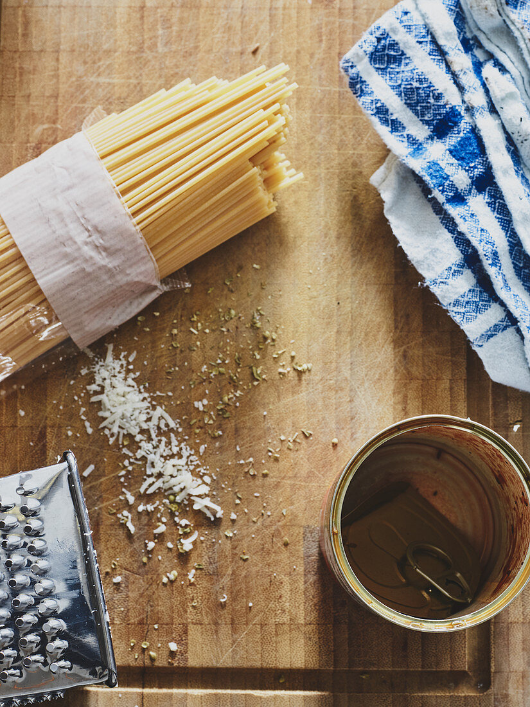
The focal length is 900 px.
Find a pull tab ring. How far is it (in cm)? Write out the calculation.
Pixel: (444, 574)
Edge pixels: (409, 543), (471, 600)
Size in pixels = sqrt((471 - 409)^2 + (600 - 543)^2) = 84 px
Actual size ≈ 3.5 cm
Distance = focal length * actual size / size in pixels = 900 * 3.5 / 84 = 37.5 cm
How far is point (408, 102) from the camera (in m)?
0.393
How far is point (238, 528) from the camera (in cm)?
39.8
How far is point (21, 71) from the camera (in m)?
0.405
